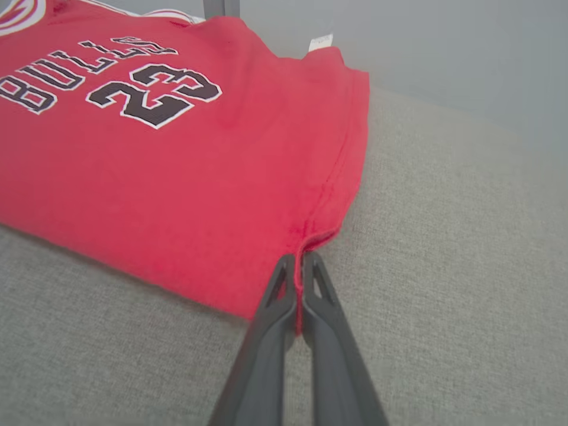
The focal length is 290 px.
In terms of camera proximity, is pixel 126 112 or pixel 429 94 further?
pixel 429 94

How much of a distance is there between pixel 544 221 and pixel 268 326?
0.27 m

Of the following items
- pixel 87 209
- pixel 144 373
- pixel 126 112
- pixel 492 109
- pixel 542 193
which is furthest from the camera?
pixel 492 109

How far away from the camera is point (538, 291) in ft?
0.60

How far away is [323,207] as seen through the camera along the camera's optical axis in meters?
0.17

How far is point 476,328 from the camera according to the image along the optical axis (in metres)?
0.16

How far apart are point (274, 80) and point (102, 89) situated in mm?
134

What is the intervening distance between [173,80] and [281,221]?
0.16 m

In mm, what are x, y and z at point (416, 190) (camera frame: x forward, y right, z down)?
(224, 103, -17)

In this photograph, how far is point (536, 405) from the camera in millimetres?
141

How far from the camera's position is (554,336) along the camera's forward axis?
166 mm

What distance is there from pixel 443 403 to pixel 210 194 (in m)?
0.16

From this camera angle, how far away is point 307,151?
200mm

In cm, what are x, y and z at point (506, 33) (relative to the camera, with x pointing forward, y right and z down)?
(43.1, 34.7, -28.1)

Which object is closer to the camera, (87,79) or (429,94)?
(87,79)

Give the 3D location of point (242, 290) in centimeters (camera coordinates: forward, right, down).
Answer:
(14.4, -2.1, 3.9)

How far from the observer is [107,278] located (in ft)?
0.49

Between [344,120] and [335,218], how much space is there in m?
0.10

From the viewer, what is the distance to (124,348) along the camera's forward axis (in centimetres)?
13.6

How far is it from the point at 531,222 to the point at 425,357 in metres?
0.16

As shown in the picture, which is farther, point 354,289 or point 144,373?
point 354,289

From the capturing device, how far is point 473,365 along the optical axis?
0.488 feet

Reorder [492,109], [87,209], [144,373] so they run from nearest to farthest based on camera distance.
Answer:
[144,373], [87,209], [492,109]
